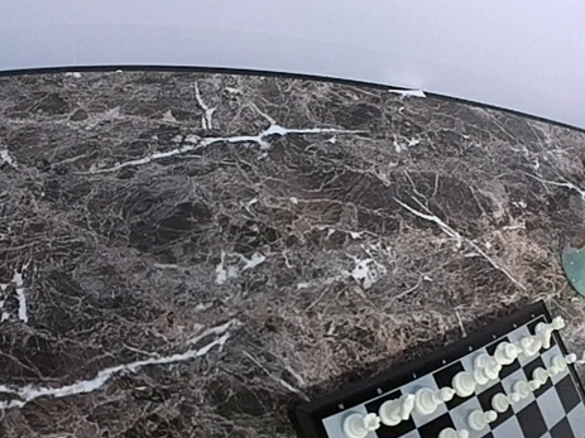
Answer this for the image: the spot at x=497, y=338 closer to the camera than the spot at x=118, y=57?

yes

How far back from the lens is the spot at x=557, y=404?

around 0.316 metres

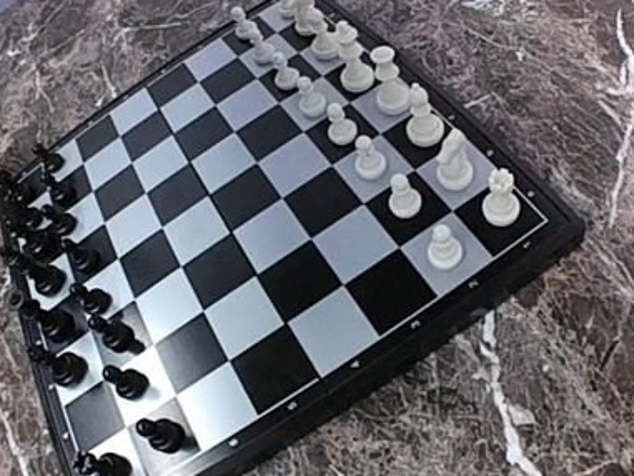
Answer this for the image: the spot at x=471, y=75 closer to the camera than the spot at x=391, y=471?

no

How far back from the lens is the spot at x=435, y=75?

around 0.338 metres

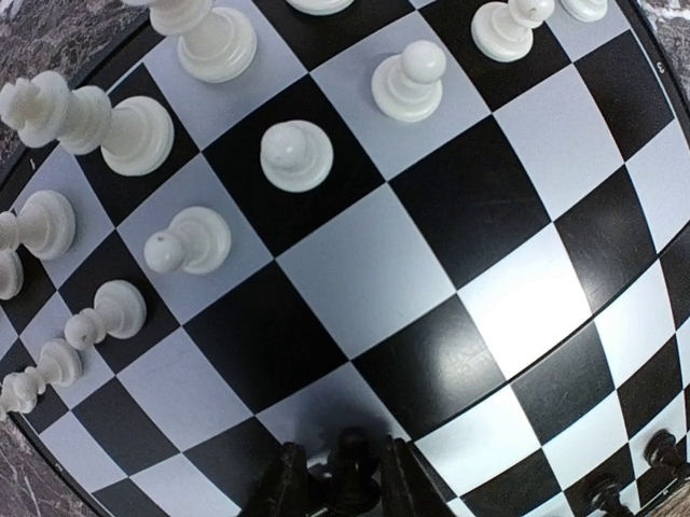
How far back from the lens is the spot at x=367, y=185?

around 0.083 metres

